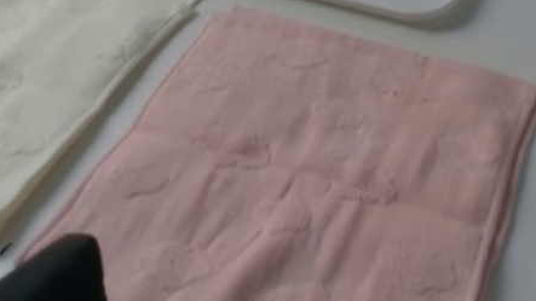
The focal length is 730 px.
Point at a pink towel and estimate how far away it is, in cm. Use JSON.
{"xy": [305, 198], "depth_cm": 42.8}
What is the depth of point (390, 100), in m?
0.480
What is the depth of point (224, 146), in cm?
45.7
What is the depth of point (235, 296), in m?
0.387
